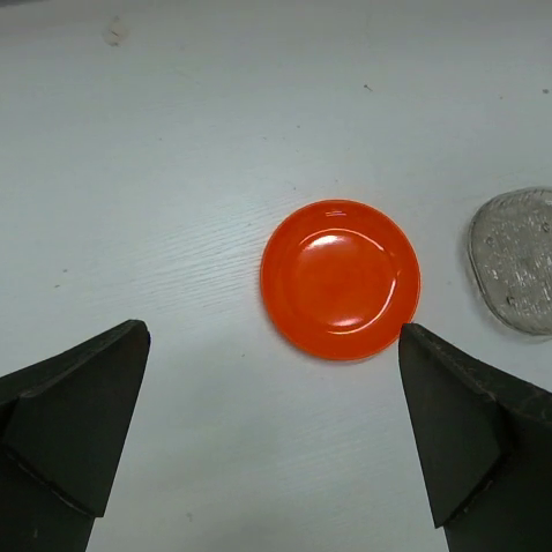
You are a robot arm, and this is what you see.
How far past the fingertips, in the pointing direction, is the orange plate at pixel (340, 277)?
19.6 cm.
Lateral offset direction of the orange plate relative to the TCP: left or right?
Right.
